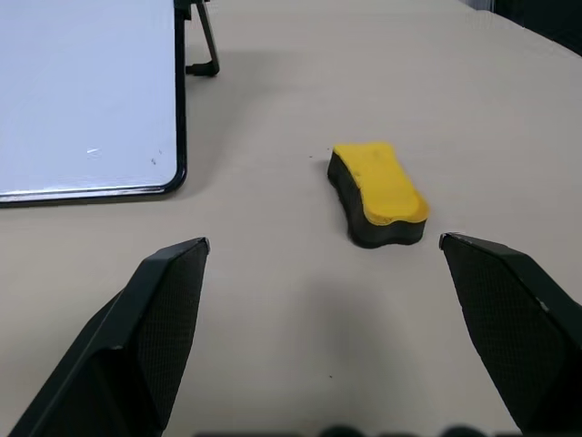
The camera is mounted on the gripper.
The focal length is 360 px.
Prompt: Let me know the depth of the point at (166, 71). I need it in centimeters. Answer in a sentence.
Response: From the viewpoint of this photo, the point at (166, 71) is 21.0cm away.

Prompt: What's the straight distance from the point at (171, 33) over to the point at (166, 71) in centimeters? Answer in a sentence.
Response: From the point at (171, 33) to the point at (166, 71) it is 2.5cm.

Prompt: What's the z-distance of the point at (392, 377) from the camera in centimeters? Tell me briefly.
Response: The point at (392, 377) lies at roughly 13.1cm from the camera.

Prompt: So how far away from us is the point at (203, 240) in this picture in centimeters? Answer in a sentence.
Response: Looking through the camera, the point at (203, 240) is about 10.1cm away.

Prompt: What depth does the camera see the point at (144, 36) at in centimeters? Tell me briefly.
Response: The point at (144, 36) lies at roughly 21.2cm from the camera.

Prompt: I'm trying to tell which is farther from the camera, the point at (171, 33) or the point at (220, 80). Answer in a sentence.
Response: Between the point at (171, 33) and the point at (220, 80), the more distant from the lens is the point at (220, 80).

